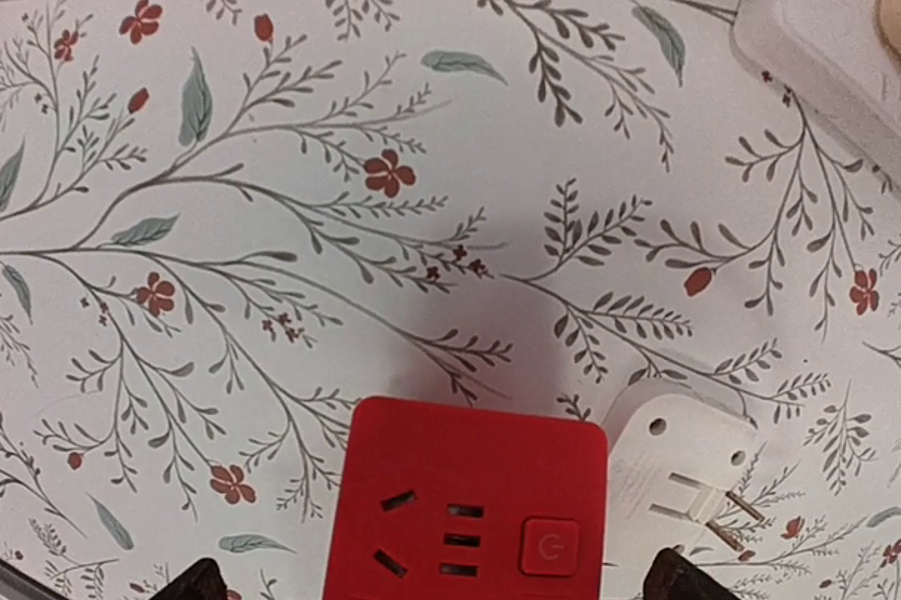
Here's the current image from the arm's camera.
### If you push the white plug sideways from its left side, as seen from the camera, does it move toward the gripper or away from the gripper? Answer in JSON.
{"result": "away from the gripper"}

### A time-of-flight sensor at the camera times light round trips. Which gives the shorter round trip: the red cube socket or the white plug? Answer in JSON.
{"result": "the red cube socket"}

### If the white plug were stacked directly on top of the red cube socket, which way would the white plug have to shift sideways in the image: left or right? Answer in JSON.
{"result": "left"}

